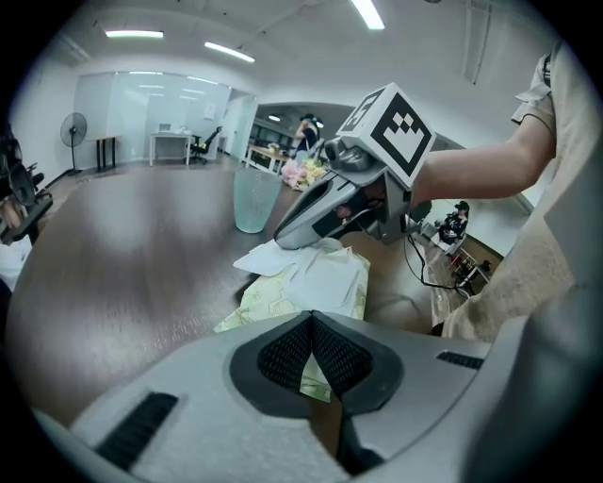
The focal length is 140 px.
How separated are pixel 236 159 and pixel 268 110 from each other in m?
2.392

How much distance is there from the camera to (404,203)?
0.131 meters

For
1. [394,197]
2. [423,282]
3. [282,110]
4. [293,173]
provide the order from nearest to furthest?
[394,197] → [423,282] → [293,173] → [282,110]

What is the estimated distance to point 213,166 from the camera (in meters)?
3.227

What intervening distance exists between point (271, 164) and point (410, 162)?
2.761 metres

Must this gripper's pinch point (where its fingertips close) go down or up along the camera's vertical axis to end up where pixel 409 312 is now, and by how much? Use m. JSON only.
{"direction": "down", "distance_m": 0.082}

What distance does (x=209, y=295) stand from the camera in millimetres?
129

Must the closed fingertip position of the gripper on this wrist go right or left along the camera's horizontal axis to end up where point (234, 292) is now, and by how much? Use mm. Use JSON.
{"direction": "left", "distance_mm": 89}

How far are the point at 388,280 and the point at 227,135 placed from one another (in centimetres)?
703.5

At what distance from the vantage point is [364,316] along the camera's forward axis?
7.32 inches

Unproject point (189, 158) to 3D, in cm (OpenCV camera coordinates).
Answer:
(-323.9, -233.0, 297.3)

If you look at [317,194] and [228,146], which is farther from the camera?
[228,146]

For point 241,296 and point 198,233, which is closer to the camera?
point 241,296

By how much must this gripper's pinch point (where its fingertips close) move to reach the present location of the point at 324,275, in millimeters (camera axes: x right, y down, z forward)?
(11, -18, 34)

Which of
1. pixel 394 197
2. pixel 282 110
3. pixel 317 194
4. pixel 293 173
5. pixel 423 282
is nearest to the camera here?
pixel 394 197

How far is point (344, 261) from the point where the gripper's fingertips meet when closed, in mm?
77

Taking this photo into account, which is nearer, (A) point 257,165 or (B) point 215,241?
(B) point 215,241

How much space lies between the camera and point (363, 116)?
0.346 ft

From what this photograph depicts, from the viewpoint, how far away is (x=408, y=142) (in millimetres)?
101

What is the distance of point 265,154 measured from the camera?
2312 mm

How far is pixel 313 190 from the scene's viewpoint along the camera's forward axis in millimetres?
177

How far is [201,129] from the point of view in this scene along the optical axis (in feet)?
9.673

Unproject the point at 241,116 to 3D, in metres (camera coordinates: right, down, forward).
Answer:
(-2.349, -4.554, 3.929)

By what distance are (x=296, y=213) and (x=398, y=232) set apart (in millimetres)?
138

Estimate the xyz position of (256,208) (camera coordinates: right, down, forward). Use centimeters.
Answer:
(-7.8, -5.2, 21.6)

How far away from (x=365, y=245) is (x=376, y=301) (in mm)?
199

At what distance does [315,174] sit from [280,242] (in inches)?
21.03
